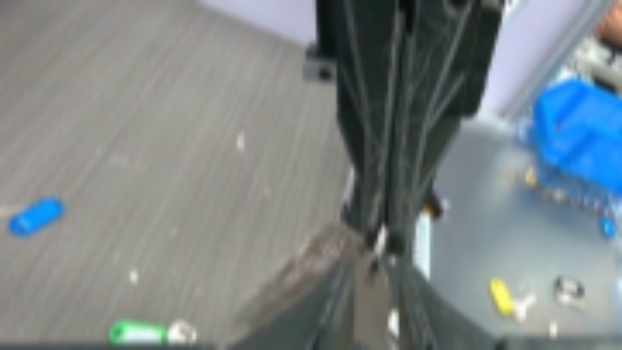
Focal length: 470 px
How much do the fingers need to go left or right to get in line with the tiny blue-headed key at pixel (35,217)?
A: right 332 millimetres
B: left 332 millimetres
B

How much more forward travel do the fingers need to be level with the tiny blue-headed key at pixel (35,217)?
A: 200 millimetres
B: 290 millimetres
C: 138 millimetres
A

